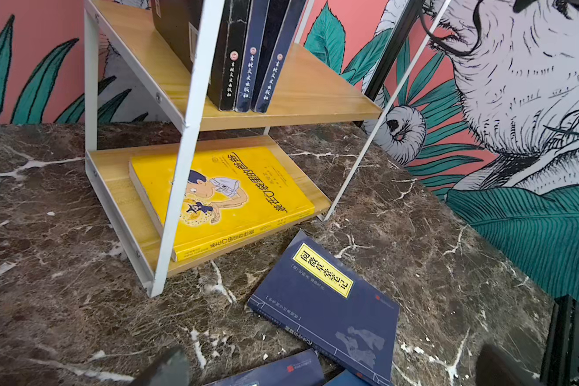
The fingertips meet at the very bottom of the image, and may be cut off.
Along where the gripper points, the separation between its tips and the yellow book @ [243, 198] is 30 cm.
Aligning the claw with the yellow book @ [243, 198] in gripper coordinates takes 11 cm left and 10 cm down.
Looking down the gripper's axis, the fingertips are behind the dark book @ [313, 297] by 23 cm.
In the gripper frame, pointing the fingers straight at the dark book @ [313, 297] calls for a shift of 2 cm left and 20 cm down.
